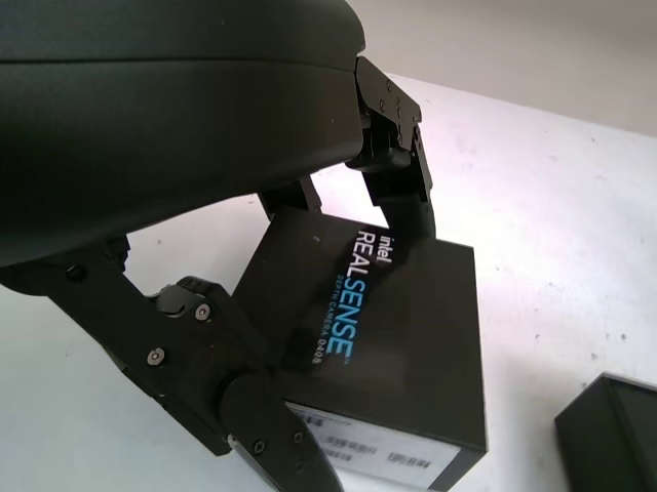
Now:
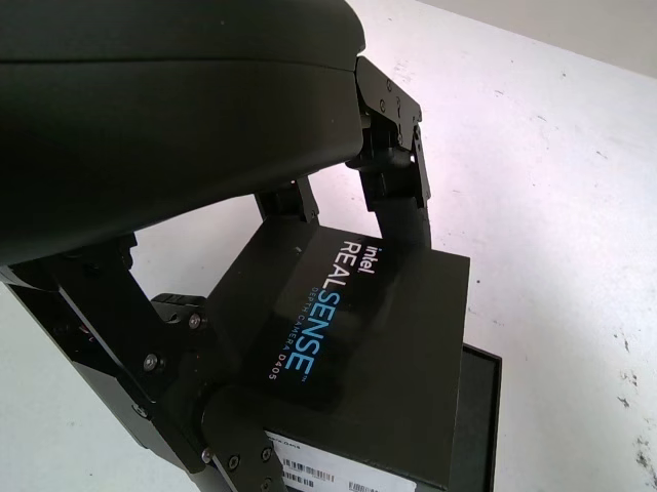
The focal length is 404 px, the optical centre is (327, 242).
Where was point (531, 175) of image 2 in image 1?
[649, 211]
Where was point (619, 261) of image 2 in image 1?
out of view
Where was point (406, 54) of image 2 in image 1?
[472, 112]
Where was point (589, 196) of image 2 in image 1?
out of view
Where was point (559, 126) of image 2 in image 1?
[641, 163]
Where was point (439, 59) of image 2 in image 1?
[503, 114]
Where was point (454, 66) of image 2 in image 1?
[518, 118]
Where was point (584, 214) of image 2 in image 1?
out of view
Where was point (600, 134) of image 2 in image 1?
out of view
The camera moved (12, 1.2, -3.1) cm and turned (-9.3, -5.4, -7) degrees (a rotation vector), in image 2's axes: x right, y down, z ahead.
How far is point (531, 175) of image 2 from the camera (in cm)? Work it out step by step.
Same point in image 1: (649, 211)
Lens distortion: small
With the camera's turn undone = (649, 211) rotated by (9.3, 5.4, 7) degrees = (729, 185)
Disparity in x = 729 - 531 = 198 px
Pixels from centre = 729 - 327 = 402 px
Depth = (focal length × move right - pixels from centre × move ahead) / disparity = (404 × 12 - 402 × (-3.1)) / 198 = (4848 - (-1246.2)) / 198 = 6094.2 / 198 = 30.8 cm
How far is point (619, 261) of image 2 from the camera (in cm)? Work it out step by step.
Same point in image 1: out of view, so can't triangulate
Depth ≈ 26.8 cm
